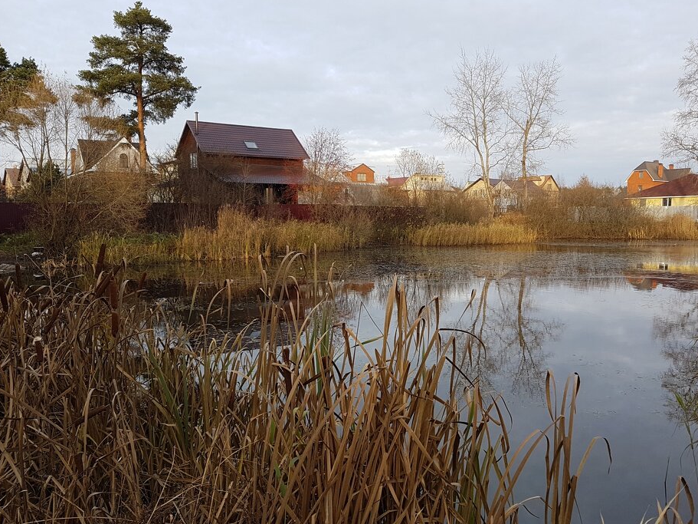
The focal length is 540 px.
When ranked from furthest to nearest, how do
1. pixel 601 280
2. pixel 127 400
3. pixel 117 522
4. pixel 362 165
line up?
pixel 362 165 > pixel 601 280 > pixel 127 400 > pixel 117 522

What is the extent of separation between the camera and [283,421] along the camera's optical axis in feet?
5.06

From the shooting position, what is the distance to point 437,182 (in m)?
23.3

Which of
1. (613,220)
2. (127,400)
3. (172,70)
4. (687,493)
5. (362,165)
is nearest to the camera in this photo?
(687,493)

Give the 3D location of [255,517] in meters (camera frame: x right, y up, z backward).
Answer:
(-0.27, -0.74, -1.55)

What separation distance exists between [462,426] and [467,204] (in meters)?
18.4

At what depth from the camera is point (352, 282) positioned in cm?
893

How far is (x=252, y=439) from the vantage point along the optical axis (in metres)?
1.73

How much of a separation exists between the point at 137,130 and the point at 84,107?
43.2 ft

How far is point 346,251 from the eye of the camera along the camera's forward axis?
51.5 ft

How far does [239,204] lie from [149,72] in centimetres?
1374

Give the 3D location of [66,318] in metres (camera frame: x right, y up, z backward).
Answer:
(-1.35, -0.27, -2.63)

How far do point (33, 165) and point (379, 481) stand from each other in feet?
47.4

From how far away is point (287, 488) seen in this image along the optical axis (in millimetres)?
1401

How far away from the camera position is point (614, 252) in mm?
15567

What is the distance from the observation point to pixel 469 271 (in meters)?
10.8

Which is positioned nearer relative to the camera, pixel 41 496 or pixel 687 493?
pixel 687 493

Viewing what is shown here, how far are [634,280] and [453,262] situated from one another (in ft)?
13.4

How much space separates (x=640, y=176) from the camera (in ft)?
185

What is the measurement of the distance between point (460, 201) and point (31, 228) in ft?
45.7

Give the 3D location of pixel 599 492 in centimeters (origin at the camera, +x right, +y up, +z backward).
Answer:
(121, -112, -257)
